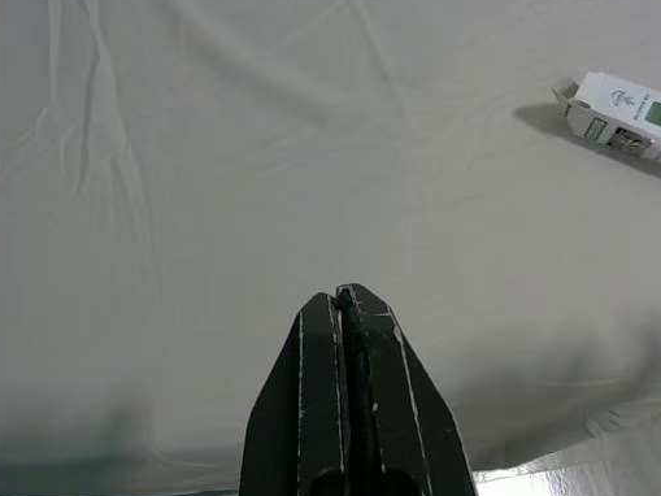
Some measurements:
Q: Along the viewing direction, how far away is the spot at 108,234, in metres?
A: 0.423
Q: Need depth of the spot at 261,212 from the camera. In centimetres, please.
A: 41.6
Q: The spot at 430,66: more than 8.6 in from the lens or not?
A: Yes.
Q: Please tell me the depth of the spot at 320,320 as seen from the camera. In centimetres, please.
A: 8.8
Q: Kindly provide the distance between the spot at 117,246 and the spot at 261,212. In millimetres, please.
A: 119
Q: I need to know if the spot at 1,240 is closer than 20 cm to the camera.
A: No.
